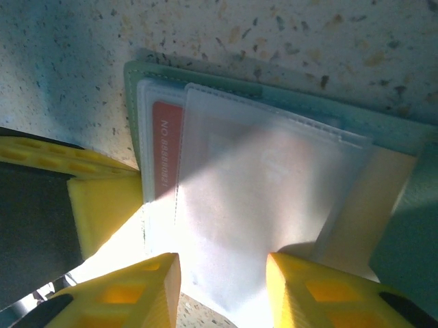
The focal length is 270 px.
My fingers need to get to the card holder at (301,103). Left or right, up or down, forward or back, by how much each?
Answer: right by 1 inch / up by 2 inches / forward by 0 inches
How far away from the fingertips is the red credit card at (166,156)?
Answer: 2 inches
